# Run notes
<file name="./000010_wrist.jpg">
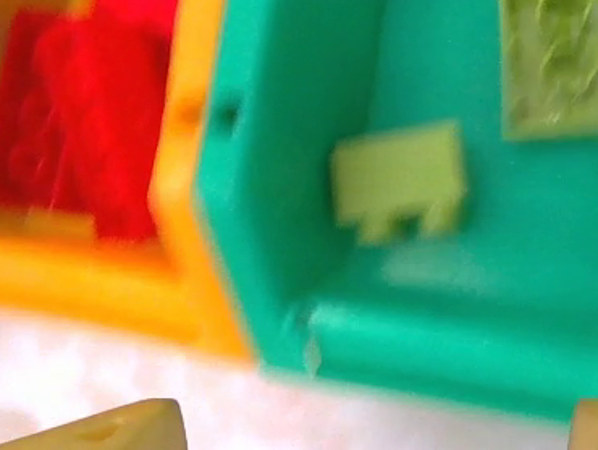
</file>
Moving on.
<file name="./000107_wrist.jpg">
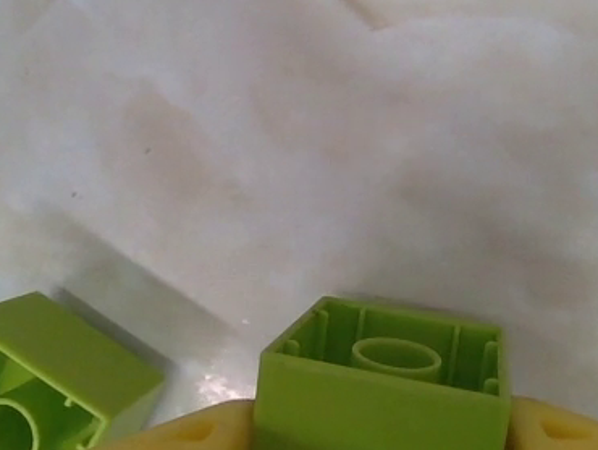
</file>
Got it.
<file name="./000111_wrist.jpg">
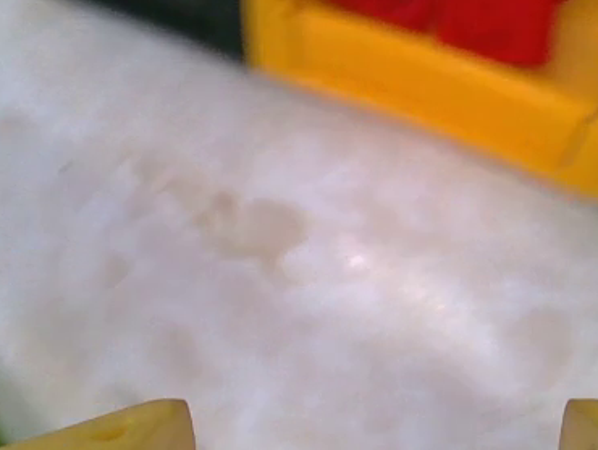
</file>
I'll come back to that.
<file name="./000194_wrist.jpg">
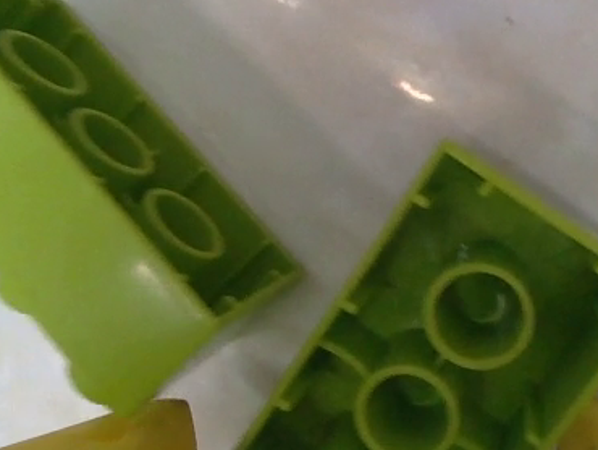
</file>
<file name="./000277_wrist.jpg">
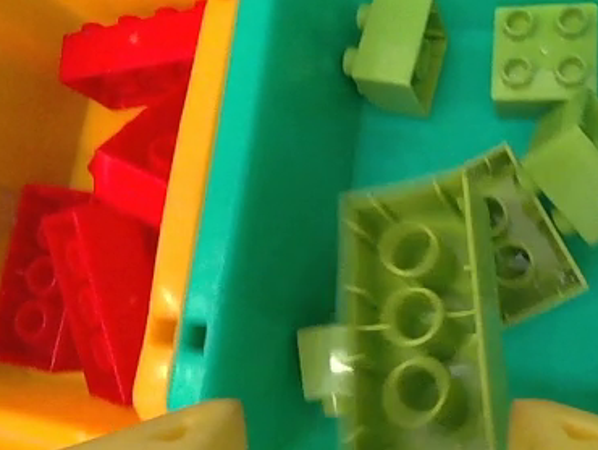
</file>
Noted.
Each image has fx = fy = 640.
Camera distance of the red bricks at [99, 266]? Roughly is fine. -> 21cm
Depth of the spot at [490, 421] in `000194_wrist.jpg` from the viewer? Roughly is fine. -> 9cm
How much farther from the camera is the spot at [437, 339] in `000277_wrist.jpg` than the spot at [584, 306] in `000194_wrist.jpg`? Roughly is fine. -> 7cm
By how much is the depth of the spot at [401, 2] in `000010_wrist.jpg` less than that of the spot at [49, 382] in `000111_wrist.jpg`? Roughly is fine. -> 7cm
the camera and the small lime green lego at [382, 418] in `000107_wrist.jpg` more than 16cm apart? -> nope
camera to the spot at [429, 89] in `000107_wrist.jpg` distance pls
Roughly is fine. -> 11cm
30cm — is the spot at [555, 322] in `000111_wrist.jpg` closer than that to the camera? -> yep
